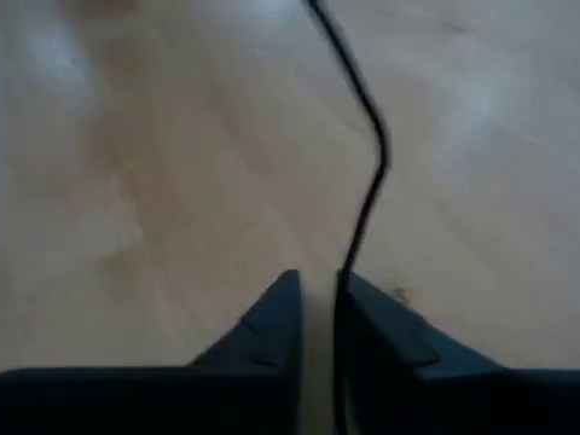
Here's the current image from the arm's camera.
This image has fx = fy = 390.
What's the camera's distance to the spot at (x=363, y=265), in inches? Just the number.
4.4
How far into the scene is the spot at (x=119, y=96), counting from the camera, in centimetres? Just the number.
16.9
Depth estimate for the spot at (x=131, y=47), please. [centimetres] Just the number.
19.3
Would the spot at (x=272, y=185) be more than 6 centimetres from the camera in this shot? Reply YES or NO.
YES
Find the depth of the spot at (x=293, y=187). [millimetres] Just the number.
130
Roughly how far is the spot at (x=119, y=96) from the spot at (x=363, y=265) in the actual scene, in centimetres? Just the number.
12.9
